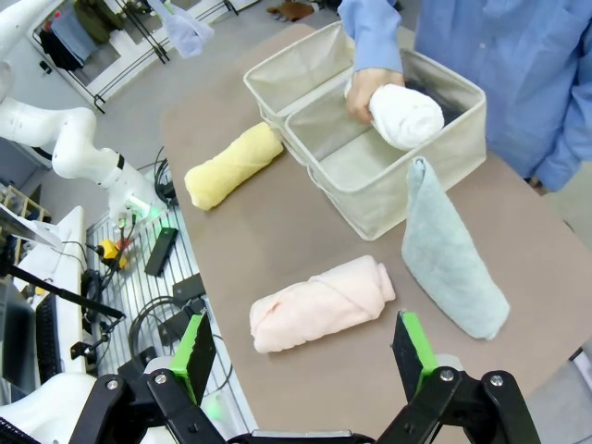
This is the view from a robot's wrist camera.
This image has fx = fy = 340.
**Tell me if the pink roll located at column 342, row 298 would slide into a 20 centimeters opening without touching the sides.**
yes

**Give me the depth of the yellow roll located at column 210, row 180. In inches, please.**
Close to 26.5 inches.

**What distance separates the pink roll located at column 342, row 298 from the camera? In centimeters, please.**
44.4 centimeters.

